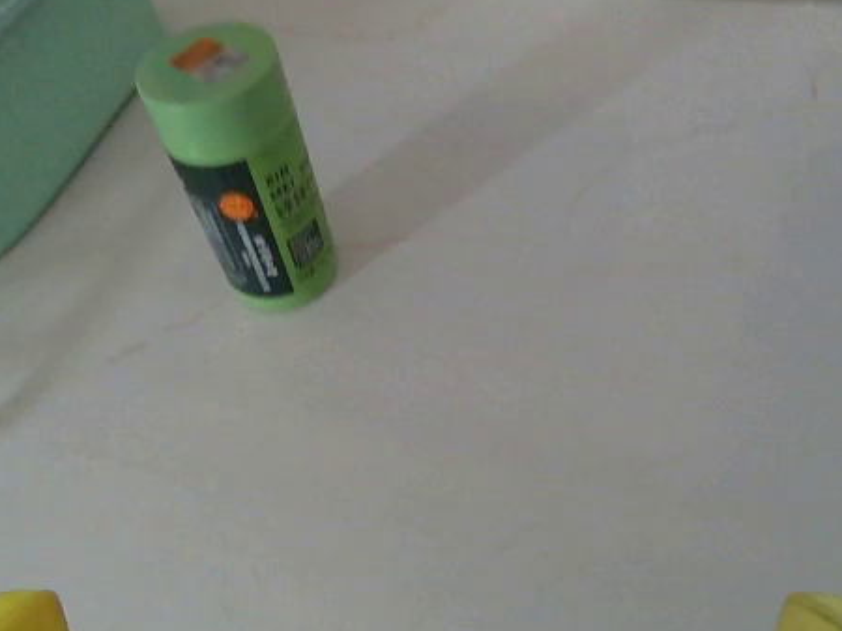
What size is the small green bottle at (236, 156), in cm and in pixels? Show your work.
Actual size ≈ 11.4 cm
Edge pixels: (194, 28), (287, 308)
Apparent size = √((287 − 194)² + (308 − 28)²) = 295 px
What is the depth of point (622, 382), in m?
0.283
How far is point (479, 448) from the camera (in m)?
0.274
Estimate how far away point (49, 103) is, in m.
0.367
